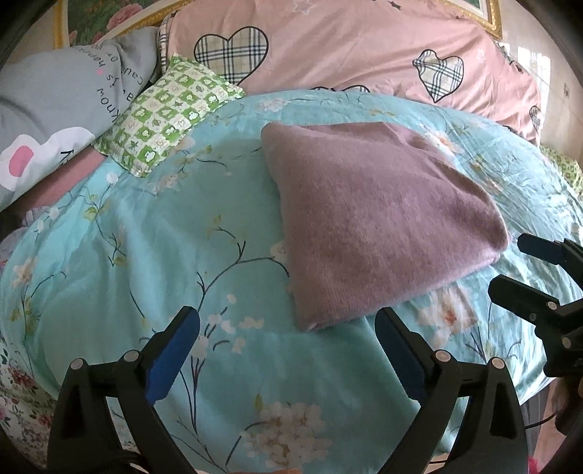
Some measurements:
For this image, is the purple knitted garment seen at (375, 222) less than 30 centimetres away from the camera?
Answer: Yes
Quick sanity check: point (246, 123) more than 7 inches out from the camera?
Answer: Yes
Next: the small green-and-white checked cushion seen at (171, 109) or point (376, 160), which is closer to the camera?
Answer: Point (376, 160)
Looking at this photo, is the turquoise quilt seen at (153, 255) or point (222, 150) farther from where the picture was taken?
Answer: Point (222, 150)
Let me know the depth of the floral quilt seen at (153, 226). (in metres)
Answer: 0.252 metres
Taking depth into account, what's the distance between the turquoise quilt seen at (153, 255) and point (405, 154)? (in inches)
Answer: 11.9 inches
